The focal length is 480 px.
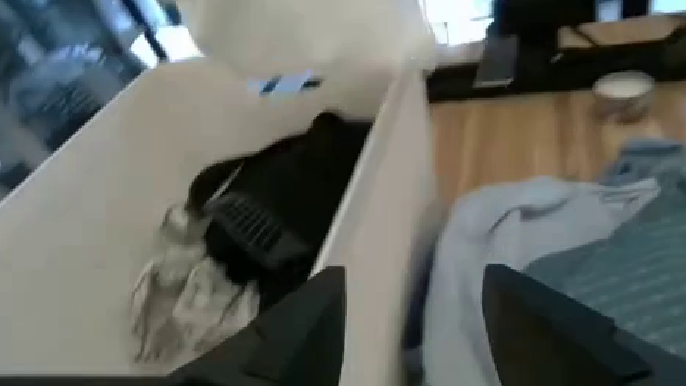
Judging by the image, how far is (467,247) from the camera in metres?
0.370

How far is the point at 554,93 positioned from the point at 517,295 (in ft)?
2.158

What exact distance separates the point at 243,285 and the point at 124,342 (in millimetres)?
128

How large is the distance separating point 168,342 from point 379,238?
11.22 inches

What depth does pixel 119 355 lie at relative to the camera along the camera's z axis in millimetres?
450

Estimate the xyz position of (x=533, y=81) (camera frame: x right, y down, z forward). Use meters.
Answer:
(0.273, -0.159, 0.668)

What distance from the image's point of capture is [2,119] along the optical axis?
1.218m

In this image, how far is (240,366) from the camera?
0.062m

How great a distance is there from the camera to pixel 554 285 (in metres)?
0.265

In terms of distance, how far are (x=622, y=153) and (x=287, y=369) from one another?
533 mm

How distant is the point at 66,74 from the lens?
1.378 metres

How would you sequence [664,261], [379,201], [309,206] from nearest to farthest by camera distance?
1. [664,261]
2. [379,201]
3. [309,206]

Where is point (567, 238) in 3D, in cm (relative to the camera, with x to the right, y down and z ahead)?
(17.4, 3.5, 35.6)

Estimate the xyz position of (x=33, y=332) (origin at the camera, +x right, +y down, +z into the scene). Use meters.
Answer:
(-0.245, 0.111, 0.383)

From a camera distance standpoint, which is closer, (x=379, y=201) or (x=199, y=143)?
(x=379, y=201)

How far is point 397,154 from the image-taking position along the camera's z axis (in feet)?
1.123

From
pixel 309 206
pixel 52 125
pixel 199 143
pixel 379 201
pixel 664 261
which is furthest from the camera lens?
pixel 52 125

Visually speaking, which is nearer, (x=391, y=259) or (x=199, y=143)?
(x=391, y=259)

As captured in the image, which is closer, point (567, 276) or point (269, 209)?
point (567, 276)

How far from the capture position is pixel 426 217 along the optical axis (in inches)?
17.77

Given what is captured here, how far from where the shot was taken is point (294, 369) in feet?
0.203

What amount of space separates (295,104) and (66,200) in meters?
0.229

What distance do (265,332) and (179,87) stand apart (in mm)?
508
